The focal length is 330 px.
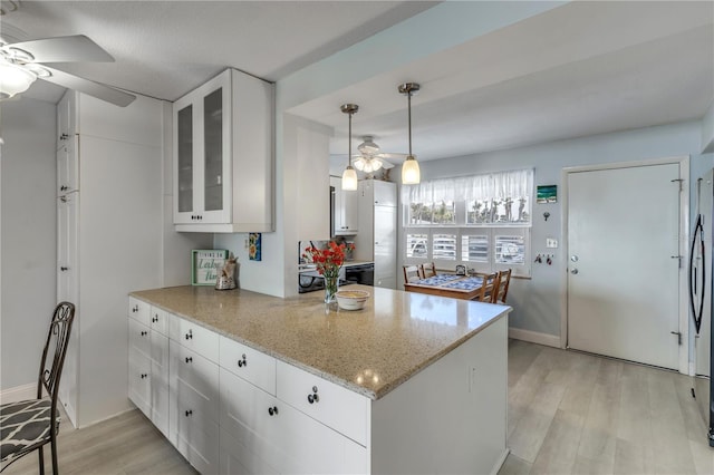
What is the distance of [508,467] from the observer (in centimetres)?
196

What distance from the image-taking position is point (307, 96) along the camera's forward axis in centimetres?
214

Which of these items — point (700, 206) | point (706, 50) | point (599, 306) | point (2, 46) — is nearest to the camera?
point (2, 46)

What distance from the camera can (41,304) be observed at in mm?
2691

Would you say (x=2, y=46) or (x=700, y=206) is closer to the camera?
(x=2, y=46)

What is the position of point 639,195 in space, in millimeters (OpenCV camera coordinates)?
(2860, -423, 3369)

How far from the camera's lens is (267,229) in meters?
2.36

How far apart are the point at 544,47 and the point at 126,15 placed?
1.94 m

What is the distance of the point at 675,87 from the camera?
7.79ft

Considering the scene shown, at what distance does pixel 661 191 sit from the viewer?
326 centimetres

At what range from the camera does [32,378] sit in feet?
8.77

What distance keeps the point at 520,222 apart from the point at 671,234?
4.47 feet

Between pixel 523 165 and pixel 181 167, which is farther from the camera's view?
pixel 523 165

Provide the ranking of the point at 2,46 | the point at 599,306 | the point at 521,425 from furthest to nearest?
the point at 599,306
the point at 521,425
the point at 2,46

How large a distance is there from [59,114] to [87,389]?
7.00ft

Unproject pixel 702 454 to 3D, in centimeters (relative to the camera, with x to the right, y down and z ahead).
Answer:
(213, 134, 205)

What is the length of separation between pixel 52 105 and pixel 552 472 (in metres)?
4.43

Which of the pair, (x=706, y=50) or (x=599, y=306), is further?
(x=599, y=306)

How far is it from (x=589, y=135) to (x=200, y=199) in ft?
12.8

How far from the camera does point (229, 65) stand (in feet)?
6.89

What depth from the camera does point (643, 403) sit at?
8.74 ft

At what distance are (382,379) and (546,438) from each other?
1.86m

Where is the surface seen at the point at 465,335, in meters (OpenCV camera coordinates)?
(0.50, 0.45, 1.52)
